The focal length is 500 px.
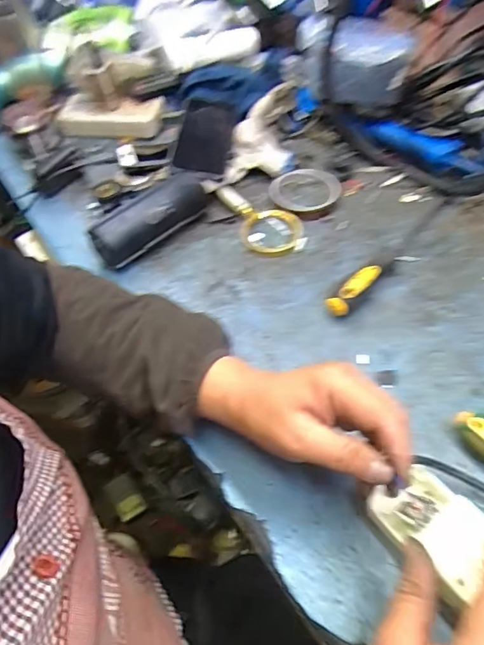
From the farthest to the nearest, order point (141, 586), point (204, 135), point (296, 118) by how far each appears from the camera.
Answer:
1. point (204, 135)
2. point (296, 118)
3. point (141, 586)

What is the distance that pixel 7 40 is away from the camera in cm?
78.3

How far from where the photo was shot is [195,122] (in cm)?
153.2

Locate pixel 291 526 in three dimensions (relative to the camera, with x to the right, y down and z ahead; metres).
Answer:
(0.039, 0.163, 0.395)

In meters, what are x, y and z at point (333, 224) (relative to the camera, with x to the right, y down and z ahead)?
(0.115, -0.124, 0.625)

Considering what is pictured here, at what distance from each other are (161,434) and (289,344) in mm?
841

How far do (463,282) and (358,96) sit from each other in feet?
0.998

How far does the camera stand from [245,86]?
739 millimetres

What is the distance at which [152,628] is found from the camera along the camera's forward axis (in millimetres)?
401

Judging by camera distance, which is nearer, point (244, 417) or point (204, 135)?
point (244, 417)

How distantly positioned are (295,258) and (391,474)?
325 millimetres

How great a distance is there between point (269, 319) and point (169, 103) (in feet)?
1.422

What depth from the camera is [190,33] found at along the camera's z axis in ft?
2.528

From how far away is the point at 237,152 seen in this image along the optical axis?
0.691 meters

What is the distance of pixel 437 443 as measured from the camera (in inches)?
17.33

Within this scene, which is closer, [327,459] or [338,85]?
[327,459]

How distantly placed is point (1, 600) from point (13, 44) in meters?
0.832

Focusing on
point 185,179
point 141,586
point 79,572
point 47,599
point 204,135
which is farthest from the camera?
point 204,135

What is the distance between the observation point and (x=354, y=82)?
65.7 cm

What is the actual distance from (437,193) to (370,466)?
0.456m

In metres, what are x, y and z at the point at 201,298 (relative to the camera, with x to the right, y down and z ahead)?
(-0.047, -0.028, 0.563)

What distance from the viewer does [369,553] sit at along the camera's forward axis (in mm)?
389

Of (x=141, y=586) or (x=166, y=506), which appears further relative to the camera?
(x=166, y=506)
